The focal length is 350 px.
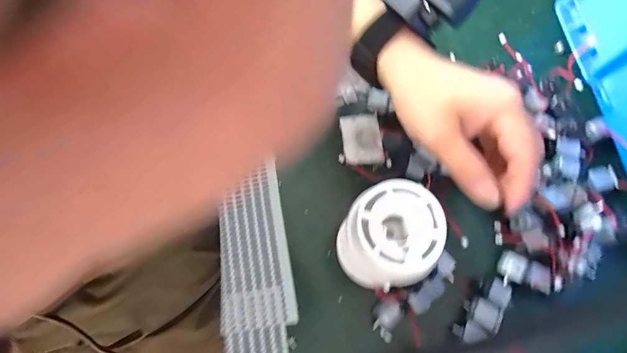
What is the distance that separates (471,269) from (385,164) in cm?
11.2

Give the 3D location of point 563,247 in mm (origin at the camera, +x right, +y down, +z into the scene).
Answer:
(193, 55, 272)

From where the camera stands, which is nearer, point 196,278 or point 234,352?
point 234,352

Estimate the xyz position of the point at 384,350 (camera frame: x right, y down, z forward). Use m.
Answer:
(0.054, 0.132, 0.267)

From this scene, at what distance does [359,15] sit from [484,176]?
0.14m

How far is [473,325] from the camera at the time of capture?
26.2cm

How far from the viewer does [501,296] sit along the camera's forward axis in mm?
271

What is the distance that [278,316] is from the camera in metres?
0.27

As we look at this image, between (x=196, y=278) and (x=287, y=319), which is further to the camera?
(x=196, y=278)

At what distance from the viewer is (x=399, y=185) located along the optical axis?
0.22 m

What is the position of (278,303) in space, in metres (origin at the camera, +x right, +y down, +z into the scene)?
(-0.027, 0.099, 0.275)

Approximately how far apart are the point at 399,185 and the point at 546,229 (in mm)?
149

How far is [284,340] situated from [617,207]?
0.30 metres

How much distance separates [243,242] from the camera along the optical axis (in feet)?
0.95

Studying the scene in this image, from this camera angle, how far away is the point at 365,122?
33.0cm

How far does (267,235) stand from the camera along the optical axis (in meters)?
0.29

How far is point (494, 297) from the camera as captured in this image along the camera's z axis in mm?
271

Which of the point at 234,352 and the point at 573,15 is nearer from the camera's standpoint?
the point at 234,352

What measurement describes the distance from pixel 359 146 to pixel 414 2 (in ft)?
0.44

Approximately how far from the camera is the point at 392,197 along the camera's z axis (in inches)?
8.81
